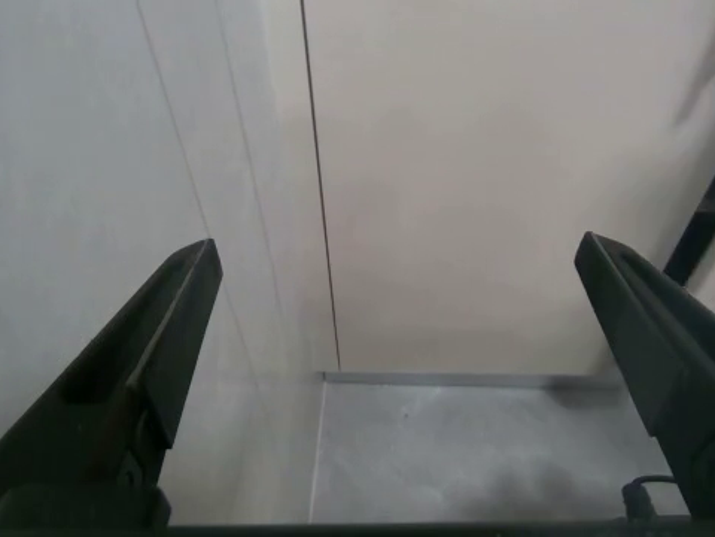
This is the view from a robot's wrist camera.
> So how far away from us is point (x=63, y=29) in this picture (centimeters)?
15.2 centimeters
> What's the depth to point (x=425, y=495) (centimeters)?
70.3 centimeters
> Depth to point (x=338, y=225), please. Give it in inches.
20.7 inches
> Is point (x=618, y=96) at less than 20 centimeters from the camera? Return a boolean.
false
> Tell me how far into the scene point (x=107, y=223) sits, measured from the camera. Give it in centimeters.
18.4 centimeters
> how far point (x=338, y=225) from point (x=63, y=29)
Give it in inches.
15.1 inches
